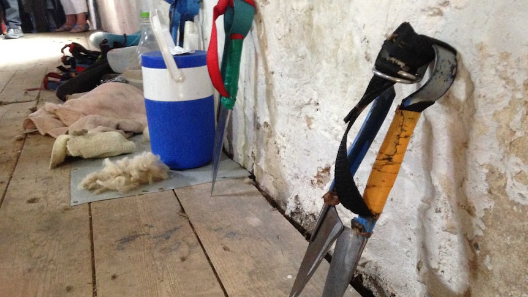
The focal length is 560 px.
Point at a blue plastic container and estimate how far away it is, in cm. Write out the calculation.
Pixel: (179, 109)
Endpoints: (174, 56), (188, 168)
Span in pixels = sqrt((188 - 174)^2 + (168 - 56)^2) = 113 px
Physical span ≈ 26.8 cm
Distance = focal length * physical span / span in pixels = 560 * 26.8 / 113 = 132.8 cm
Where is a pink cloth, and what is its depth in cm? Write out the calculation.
Pixel: (93, 112)
Endpoints: (23, 123), (143, 105)
Span in pixels = sqrt((143 - 23)^2 + (123 - 105)^2) = 121 px
Physical span ≈ 35.4 cm
Distance = focal length * physical span / span in pixels = 560 * 35.4 / 121 = 163.8 cm
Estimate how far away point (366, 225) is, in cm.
78.0
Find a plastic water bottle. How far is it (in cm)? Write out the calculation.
Pixel: (146, 37)
Endpoints: (140, 64), (147, 11)
Span in pixels = sqrt((147 - 140)^2 + (64 - 11)^2) = 53 px
Physical span ≈ 17.5 cm
Distance = focal length * physical span / span in pixels = 560 * 17.5 / 53 = 184.9 cm
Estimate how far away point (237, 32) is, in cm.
115.2
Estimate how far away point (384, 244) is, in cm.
91.5
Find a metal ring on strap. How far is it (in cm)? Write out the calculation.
Pixel: (399, 79)
Endpoints: (372, 71), (421, 79)
Span in pixels = sqrt((421 - 372)^2 + (79 - 71)^2) = 50 px
Physical span ≈ 6.6 cm
Distance = focal length * physical span / span in pixels = 560 * 6.6 / 50 = 73.9 cm
